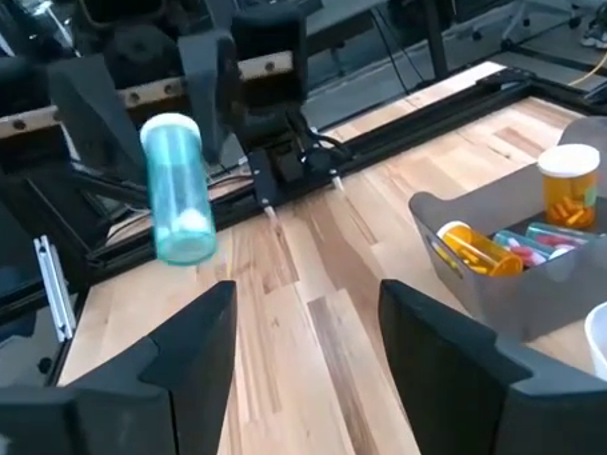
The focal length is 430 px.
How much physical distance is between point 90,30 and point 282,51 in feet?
0.314

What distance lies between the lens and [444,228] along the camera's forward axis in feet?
1.349

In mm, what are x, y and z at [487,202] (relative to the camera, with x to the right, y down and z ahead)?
(178, -25, 431)

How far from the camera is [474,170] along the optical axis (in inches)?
21.92

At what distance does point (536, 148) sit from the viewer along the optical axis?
1.788 ft

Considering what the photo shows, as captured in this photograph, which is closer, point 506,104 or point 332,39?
point 506,104

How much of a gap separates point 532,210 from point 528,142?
15.6cm

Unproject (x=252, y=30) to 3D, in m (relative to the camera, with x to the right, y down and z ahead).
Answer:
(-0.027, -0.105, 0.225)

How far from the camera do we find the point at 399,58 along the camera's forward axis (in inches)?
139.11

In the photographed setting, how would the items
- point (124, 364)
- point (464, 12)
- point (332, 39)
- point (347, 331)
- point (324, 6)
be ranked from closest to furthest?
point (124, 364), point (347, 331), point (332, 39), point (324, 6), point (464, 12)

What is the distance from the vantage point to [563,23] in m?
3.041

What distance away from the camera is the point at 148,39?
202 mm

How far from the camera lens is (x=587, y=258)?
30.3 centimetres

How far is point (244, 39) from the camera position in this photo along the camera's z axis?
0.227 metres

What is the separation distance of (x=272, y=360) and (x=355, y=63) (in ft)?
11.712

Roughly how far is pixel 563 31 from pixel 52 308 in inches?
135.59

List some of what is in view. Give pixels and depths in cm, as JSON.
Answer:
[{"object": "upright amber bottle", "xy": [570, 187], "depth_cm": 39.5}]

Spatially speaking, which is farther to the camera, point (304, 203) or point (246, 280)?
point (304, 203)
